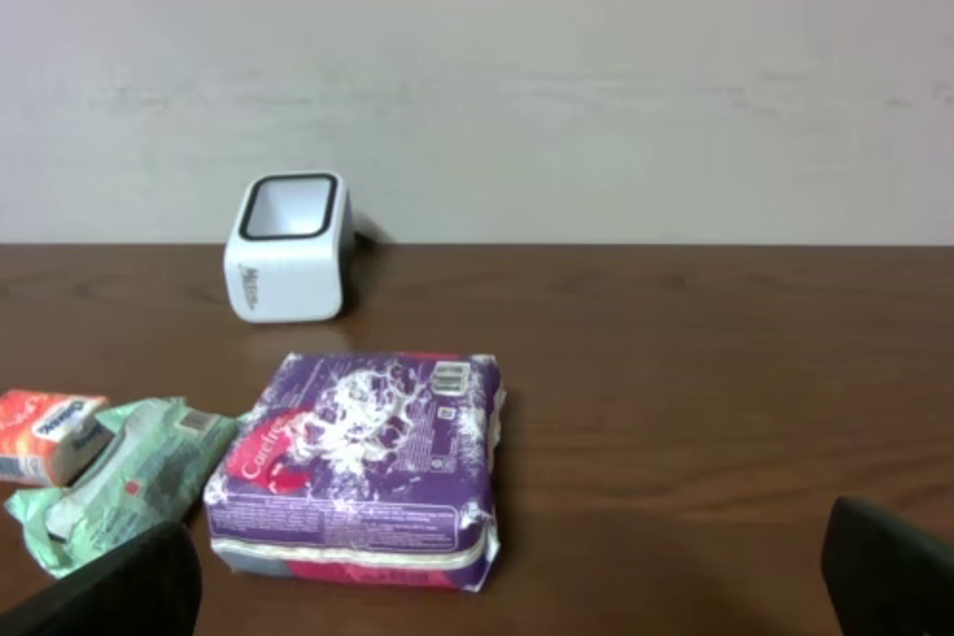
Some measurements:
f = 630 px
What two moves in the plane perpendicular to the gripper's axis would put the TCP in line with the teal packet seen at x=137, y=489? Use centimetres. In the end effector's frame, pointing the fingers straight at the teal packet seen at x=137, y=489 calls for a shift of 17.0cm to the left and 11.4cm down.
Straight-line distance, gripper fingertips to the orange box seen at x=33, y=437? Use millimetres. Distance is 345mm.
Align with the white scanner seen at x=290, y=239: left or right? The answer is left.
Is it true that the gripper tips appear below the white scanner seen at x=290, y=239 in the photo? Yes.
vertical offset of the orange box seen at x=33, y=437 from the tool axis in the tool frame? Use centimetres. The up/down move of the end effector in its own frame that lines it up with the orange box seen at x=33, y=437 is 11.5cm down.
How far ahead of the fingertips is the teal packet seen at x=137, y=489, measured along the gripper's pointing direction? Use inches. 6.4in.
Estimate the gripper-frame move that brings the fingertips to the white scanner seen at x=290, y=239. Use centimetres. The fingertips will meet the white scanner seen at x=290, y=239 after a gripper-frame move of 15.6cm to the left, 5.4cm down and 38.1cm forward.
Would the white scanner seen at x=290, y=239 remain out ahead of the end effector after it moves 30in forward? No.
